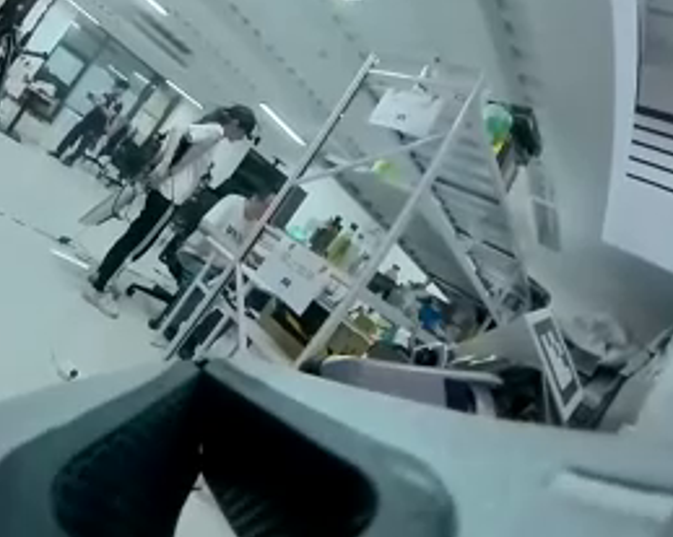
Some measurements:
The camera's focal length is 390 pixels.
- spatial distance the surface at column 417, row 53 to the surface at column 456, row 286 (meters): 1.9
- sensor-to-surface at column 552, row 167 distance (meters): 3.6
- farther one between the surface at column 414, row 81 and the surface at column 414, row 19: surface at column 414, row 19
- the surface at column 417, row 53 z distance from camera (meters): 3.1
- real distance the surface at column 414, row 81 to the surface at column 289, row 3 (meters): 2.4
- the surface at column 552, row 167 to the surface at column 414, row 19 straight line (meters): 1.9
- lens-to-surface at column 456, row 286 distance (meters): 3.0
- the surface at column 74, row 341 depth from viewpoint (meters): 1.7
